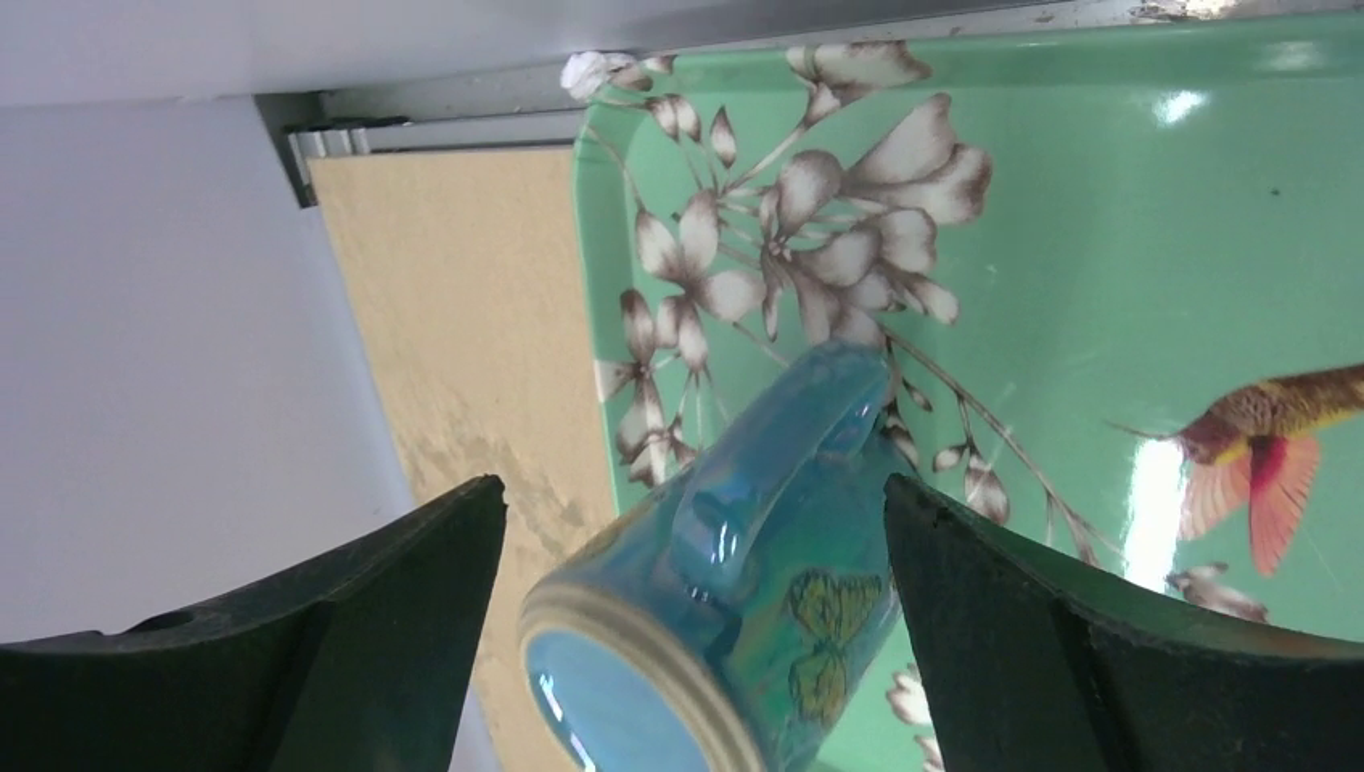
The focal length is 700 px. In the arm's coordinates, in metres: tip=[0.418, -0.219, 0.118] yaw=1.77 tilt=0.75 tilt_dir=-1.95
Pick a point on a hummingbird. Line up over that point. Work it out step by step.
Hummingbird: pixel (1252, 422)
Going straight down, the gripper lands at: (733, 484)
Gap right in the image ≈ 0.093 m
Gap up in the image ≈ 0.010 m
Image right, in the arm's axes = (cos(yaw), sin(yaw)) = (cos(1.77), sin(1.77)) = (-0.198, 0.980)
Image up, in the arm's axes = (-sin(yaw), cos(yaw)) = (-0.980, -0.198)
Move = gap right * image right + gap up * image up = 0.093 * (-0.198, 0.980) + 0.010 * (-0.980, -0.198) = (-0.028, 0.089) m
Target = tip + move = (0.418, -0.219) + (-0.028, 0.089) = (0.390, -0.130) m
Length of the move = sqrt((-0.028)^2 + 0.089^2) = 0.093 m
Lined up to begin with (within 0.02 m)? 0.093 >= 0.02, so no
